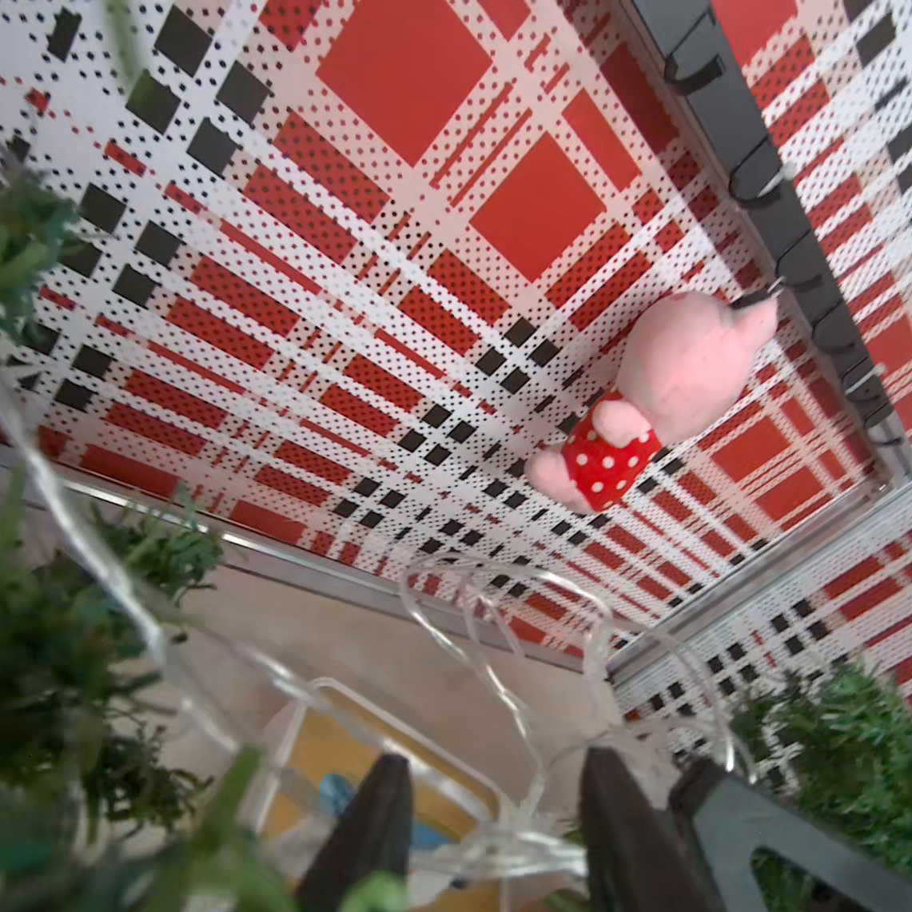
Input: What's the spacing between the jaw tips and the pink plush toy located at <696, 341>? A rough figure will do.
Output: Looks like 13 in.
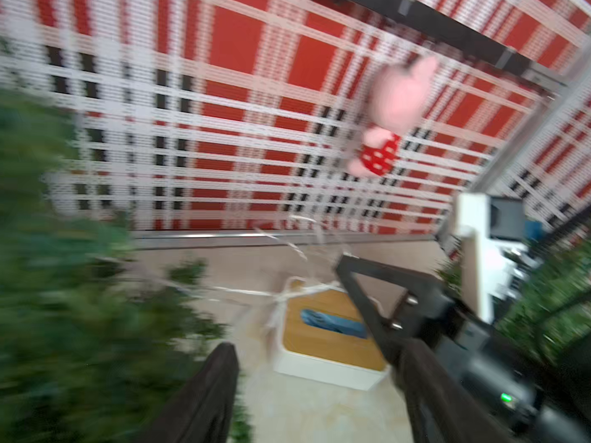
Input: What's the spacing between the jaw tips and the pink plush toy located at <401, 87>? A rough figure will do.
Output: Looks like 15 in.
